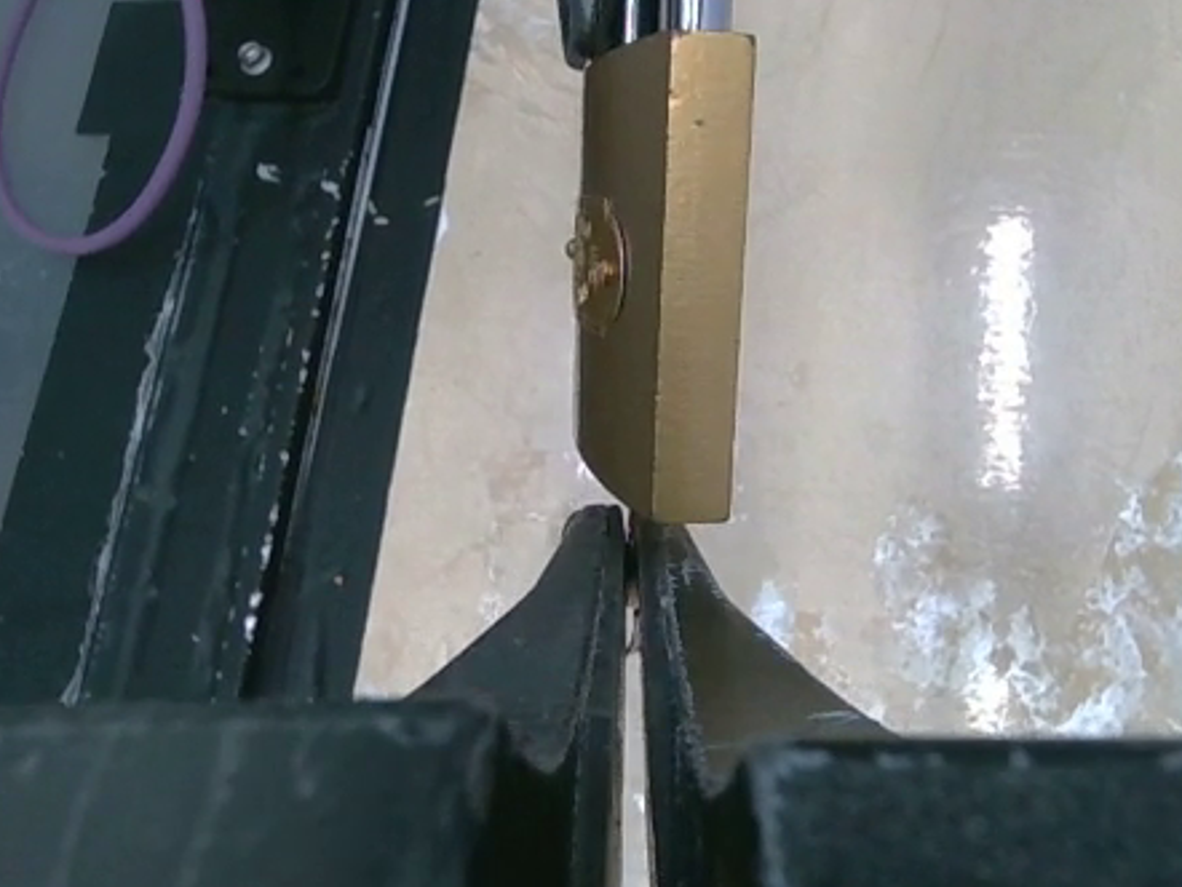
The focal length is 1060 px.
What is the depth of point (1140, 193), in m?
0.363
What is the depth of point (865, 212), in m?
0.379
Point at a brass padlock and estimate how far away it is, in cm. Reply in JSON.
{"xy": [667, 100], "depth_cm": 10.1}
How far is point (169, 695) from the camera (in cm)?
36.9
